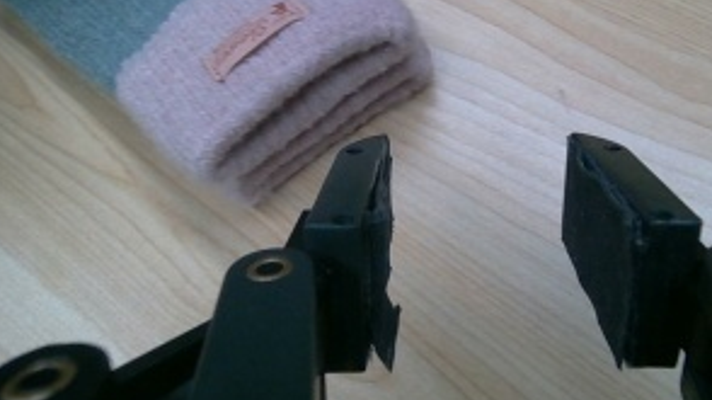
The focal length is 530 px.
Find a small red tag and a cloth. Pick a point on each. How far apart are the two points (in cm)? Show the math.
Small red tag: at (286, 13), depth ≈ 14.6 cm
Cloth: at (238, 18), depth ≈ 14.8 cm
Difference across the image ≈ 1.5 cm
Depth difference = 14.8 − 14.6 = 0.2 cm
Distance = √(difference across the image² + depth difference²) = √(1.5² + 0.2²) = 1.5 cm
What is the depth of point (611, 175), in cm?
8.3
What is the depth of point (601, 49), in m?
0.185
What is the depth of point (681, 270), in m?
0.071
